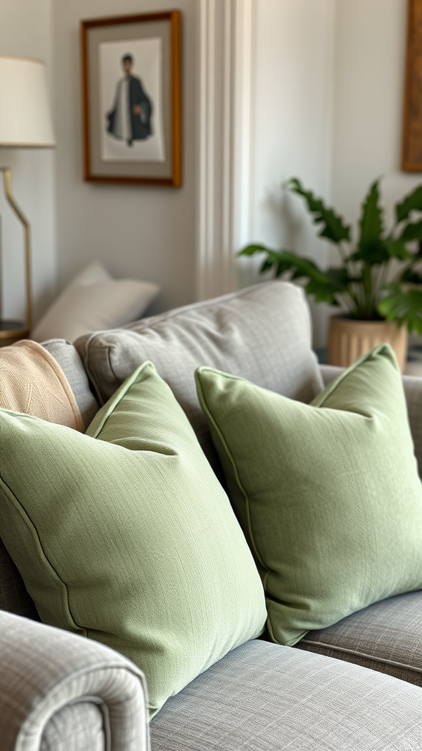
Looking at the gray back cushion @ [217, 342], how wide is it? Roughly is fine.

0.5 m.

Give your best guess for how wide the wooden picture frame @ [131, 99] is.
A) 0.5 m B) 0.3 m

B)

How far does the wooden picture frame @ [131, 99] sit from the cream pillow @ [94, 305]?
A) 1.2 m B) 0.2 m C) 0.4 m D) 0.7 m

D)

I need the length of the wooden picture frame @ [131, 99].
A) 0.3 m B) 0.6 m

B)

the gray back cushion @ [217, 342] vs the cream pillow @ [94, 305], which is further away
A) the cream pillow B) the gray back cushion

A)

